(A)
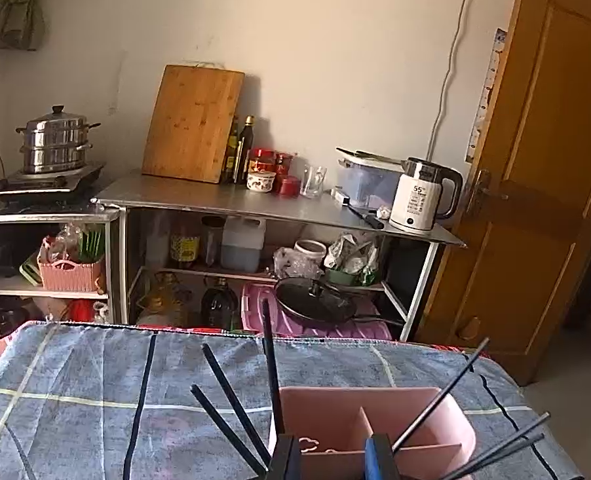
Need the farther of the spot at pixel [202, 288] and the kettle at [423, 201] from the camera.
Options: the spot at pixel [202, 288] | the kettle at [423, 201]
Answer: the spot at pixel [202, 288]
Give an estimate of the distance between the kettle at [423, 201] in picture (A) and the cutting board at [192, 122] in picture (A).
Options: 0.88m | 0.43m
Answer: 0.88m
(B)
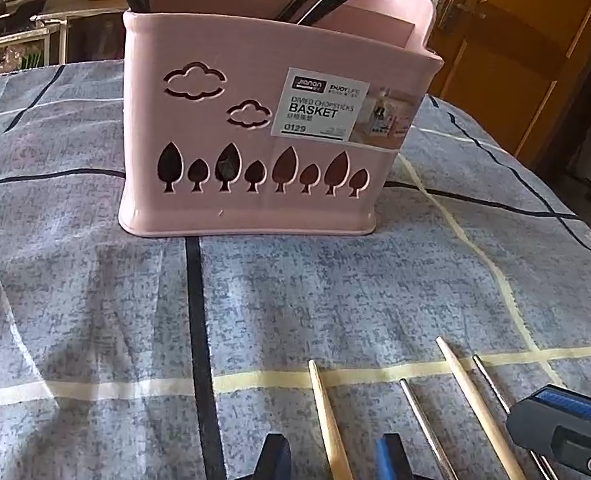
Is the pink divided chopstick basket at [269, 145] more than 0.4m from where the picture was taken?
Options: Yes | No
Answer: No
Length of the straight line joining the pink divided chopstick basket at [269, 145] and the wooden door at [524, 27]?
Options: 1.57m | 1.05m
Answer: 1.57m
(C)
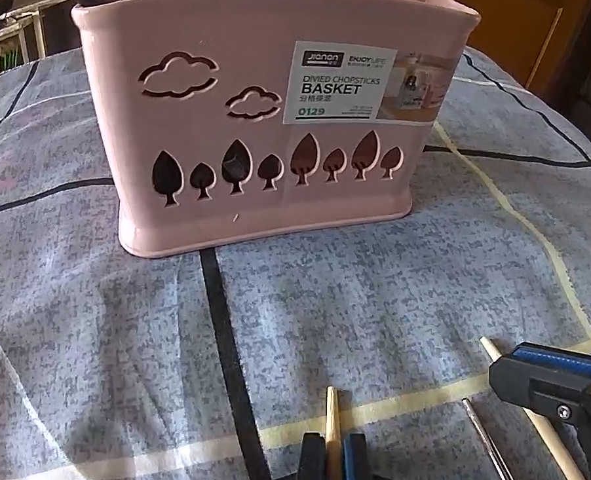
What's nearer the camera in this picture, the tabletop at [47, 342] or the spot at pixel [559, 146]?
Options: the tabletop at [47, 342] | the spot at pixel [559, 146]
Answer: the tabletop at [47, 342]
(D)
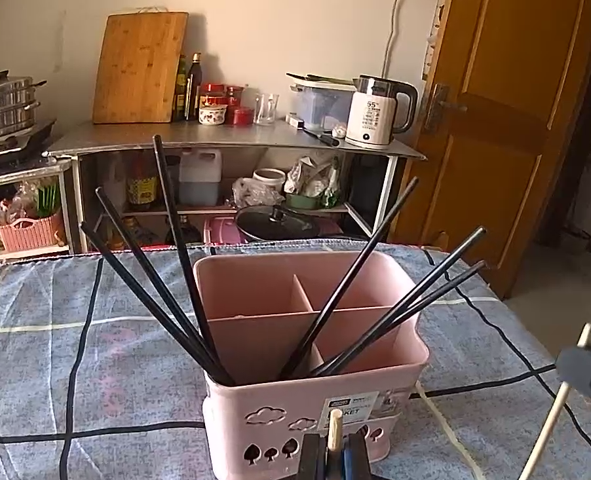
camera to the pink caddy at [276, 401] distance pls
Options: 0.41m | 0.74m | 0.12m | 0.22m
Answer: 0.22m
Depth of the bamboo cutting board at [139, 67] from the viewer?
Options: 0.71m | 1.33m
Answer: 1.33m
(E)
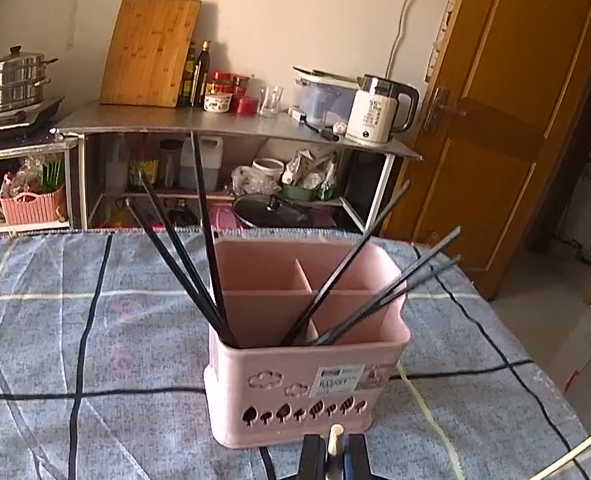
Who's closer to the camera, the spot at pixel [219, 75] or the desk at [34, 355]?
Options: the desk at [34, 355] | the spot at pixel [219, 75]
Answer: the desk at [34, 355]
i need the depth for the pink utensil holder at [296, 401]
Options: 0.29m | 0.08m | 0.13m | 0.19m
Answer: 0.29m
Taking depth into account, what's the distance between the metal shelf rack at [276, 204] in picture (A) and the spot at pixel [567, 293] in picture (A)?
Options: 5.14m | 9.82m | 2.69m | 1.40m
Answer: 1.40m
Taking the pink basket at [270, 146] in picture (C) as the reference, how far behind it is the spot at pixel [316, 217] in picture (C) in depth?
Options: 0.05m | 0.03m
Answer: 0.03m
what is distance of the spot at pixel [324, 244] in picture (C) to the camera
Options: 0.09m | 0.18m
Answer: 0.18m
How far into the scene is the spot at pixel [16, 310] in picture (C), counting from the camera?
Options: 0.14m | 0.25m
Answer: 0.14m
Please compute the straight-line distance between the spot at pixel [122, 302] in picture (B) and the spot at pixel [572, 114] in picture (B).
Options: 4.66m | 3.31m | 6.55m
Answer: 3.31m
